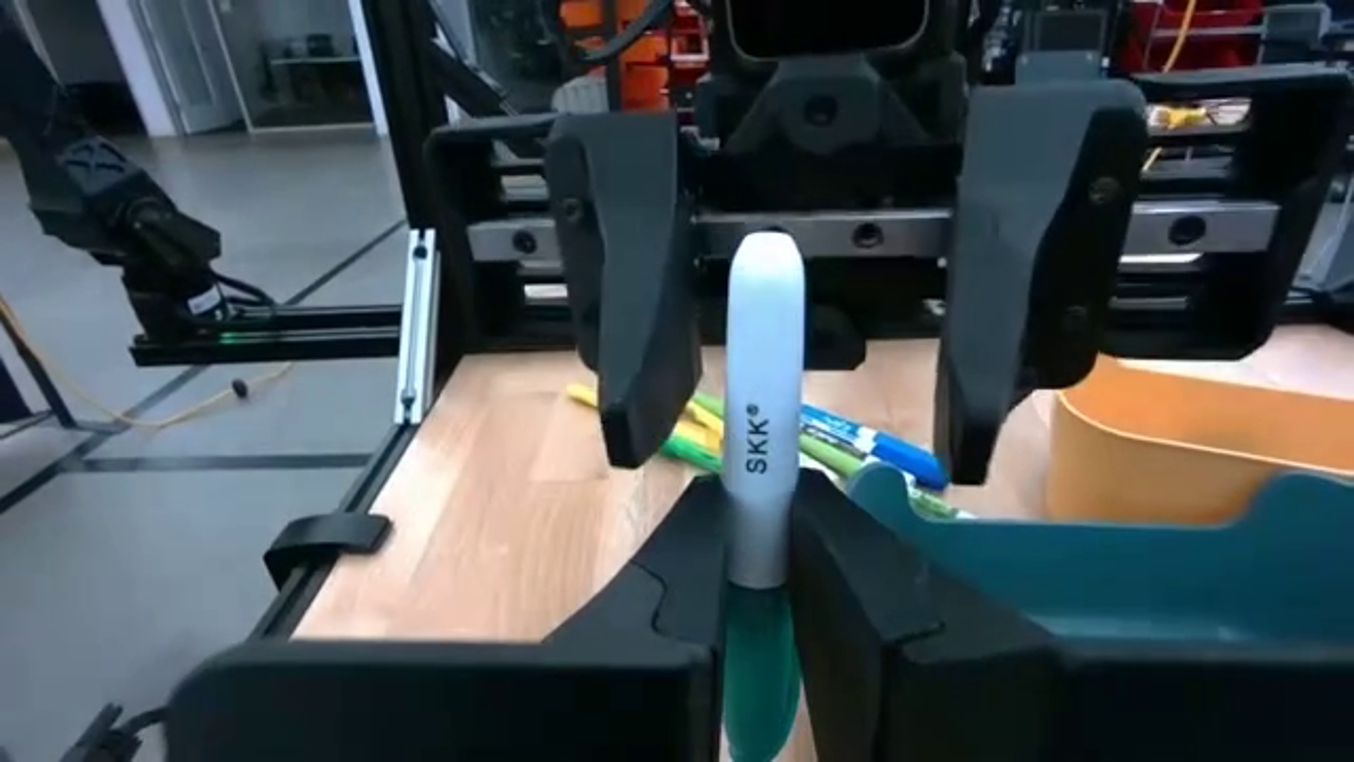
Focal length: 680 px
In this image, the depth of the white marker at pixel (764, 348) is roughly 0.090m.
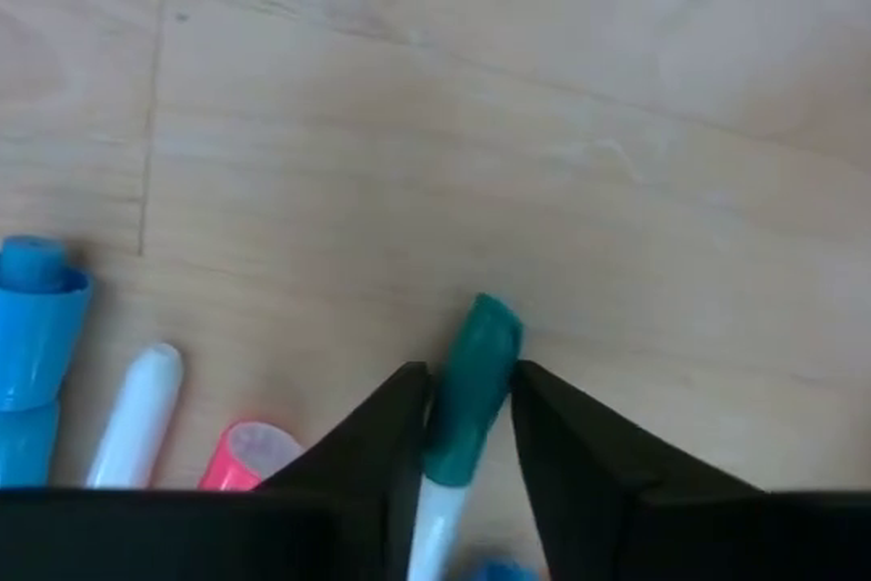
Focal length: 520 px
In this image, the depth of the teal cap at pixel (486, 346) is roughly 0.094m.
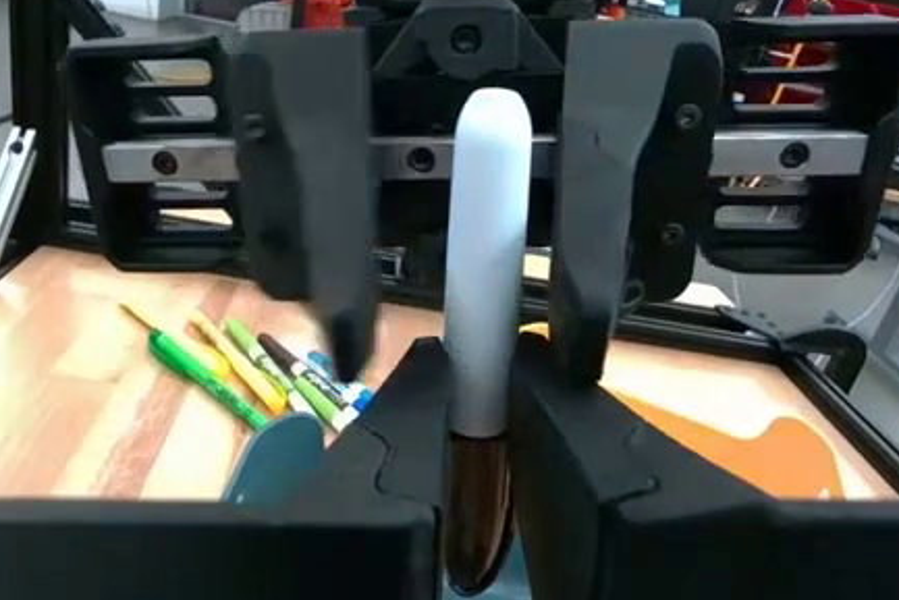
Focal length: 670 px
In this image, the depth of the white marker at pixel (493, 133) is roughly 0.093m.
